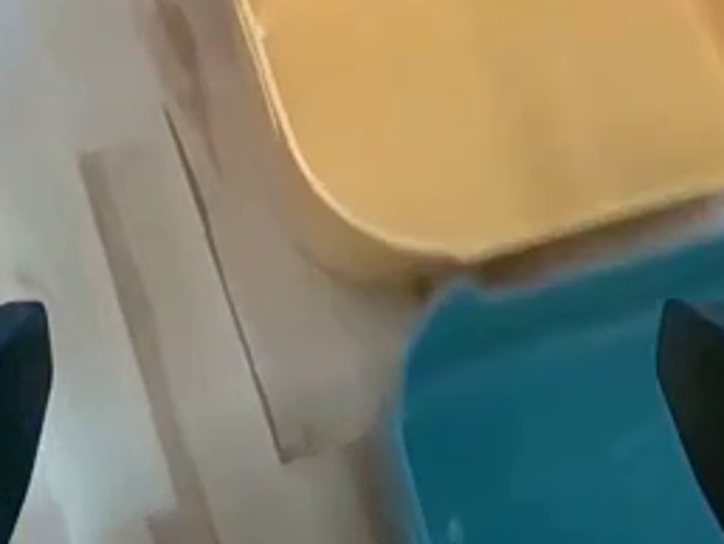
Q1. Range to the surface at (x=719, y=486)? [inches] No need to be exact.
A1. 4 inches

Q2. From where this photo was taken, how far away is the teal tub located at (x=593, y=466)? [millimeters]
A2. 397 millimeters

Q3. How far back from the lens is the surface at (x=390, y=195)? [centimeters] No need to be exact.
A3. 41 centimeters

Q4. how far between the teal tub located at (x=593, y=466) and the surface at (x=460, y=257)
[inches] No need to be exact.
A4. 5 inches

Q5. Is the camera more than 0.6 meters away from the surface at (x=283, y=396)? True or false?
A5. false

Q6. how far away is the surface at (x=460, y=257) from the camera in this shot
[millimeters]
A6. 308 millimeters

